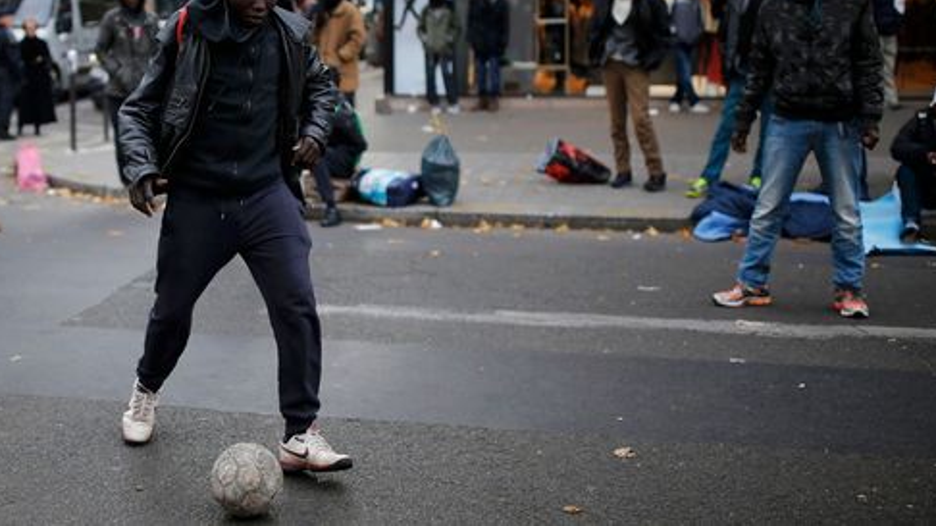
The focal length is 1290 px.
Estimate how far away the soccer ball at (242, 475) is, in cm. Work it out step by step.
Edge pixels: (245, 441), (245, 518)
Actual span ≈ 24.9 cm
Span in pixels = 518 − 441 = 77 px
Depth = focal length × actual span ÷ span in pixels = 1290 × 24.9 ÷ 77 = 417.2 cm
